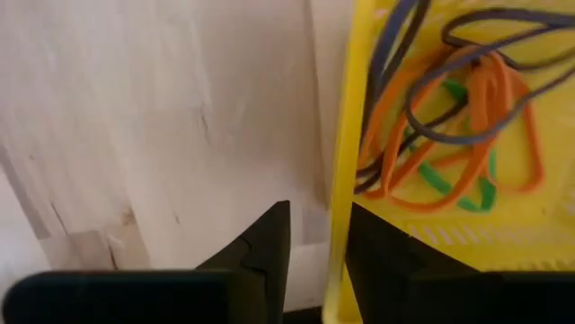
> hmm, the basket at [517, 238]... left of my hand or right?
Right.
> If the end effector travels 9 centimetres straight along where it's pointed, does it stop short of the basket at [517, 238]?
no
